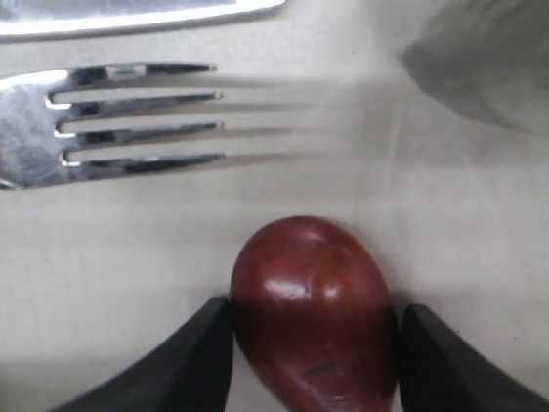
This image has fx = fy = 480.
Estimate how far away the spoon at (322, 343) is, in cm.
11.6
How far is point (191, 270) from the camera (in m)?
0.12
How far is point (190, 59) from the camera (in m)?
0.10
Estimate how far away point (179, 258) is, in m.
0.12
